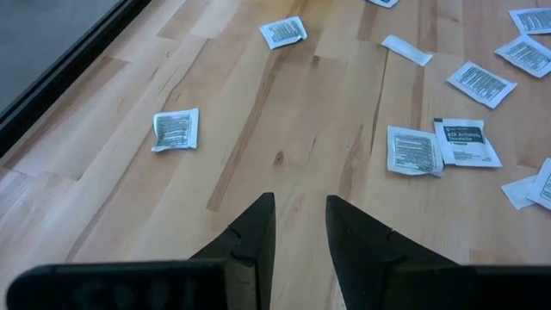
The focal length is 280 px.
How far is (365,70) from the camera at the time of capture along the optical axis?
32.8cm

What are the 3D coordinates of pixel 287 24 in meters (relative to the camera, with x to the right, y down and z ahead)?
(0.014, -0.180, 0.377)

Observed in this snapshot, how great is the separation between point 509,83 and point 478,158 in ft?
0.39

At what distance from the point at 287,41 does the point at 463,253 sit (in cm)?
29.6

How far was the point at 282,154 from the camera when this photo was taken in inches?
10.76

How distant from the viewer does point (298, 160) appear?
26.9 centimetres

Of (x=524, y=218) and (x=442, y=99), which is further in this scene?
(x=442, y=99)

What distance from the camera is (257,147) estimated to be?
27.9 cm

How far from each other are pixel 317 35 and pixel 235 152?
202 mm

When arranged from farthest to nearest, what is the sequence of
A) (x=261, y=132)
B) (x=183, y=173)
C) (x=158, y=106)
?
(x=158, y=106)
(x=261, y=132)
(x=183, y=173)

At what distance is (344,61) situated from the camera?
33.8 cm

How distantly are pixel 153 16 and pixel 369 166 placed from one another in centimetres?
37.0

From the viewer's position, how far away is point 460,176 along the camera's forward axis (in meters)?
0.25

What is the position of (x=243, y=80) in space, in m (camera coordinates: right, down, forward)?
(-0.041, -0.090, 0.328)

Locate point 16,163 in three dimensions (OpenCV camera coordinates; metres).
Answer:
(-0.266, 0.006, 0.281)

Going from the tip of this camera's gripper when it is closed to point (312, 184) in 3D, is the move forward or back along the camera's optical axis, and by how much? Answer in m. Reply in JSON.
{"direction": "forward", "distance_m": 0.146}

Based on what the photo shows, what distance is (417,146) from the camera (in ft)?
0.88

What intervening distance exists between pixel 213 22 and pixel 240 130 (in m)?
0.20

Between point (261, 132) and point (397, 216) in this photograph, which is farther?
point (261, 132)

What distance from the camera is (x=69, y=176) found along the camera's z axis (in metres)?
0.27

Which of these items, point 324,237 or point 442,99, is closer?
point 324,237

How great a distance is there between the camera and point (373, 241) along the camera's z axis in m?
0.07

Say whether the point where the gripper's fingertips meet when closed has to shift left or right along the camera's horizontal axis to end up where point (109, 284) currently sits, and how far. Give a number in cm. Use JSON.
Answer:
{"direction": "left", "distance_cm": 3.2}

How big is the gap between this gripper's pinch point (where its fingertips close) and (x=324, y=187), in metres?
0.15

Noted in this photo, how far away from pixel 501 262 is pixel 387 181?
4.04 inches

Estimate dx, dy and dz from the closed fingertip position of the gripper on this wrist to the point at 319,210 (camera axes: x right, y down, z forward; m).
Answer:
(0.026, 0.027, 0.133)

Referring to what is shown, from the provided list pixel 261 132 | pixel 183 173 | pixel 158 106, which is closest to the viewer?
pixel 183 173
